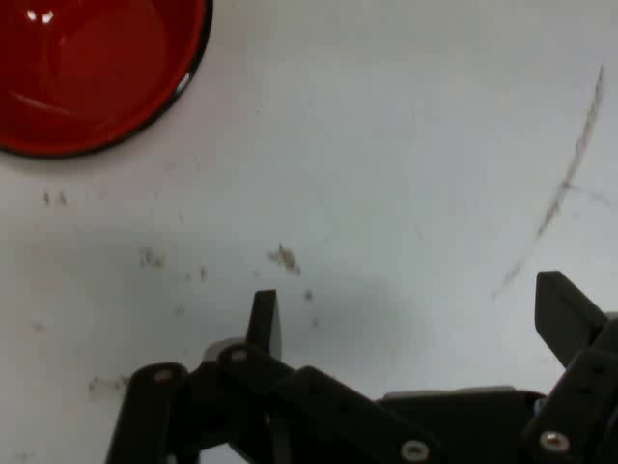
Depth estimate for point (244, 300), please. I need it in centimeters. I'd estimate 29.3 centimeters.
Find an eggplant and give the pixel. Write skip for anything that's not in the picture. skip
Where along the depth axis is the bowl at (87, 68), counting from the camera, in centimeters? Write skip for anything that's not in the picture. 30.3 centimeters from the camera.
